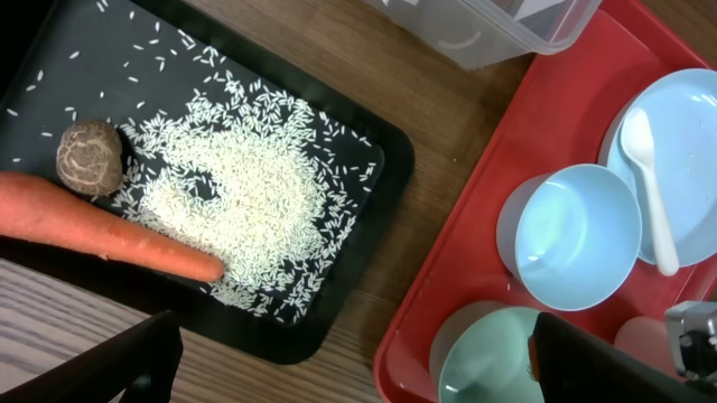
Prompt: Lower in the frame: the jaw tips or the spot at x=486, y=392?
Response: In the frame, the spot at x=486, y=392 appears lower than the jaw tips.

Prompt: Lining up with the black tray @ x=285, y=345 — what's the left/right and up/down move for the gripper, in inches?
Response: The offset is 2.3 inches left and 6.0 inches down.

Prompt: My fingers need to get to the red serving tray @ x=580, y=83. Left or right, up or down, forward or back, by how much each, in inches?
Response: You'd move 7.9 inches right, 1.0 inches up and 10.6 inches forward.

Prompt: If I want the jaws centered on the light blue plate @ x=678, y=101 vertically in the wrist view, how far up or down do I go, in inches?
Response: Jog 0.3 inches up.

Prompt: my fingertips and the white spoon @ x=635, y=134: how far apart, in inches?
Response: That's about 13.9 inches.

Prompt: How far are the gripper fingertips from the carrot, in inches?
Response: About 8.9 inches straight-line.

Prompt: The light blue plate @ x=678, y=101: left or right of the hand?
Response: The answer is right.

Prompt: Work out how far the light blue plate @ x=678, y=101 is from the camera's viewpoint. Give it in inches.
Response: 13.6 inches or so.

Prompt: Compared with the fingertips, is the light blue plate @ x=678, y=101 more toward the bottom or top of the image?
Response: The light blue plate @ x=678, y=101 is closer to the top edge than the fingertips.

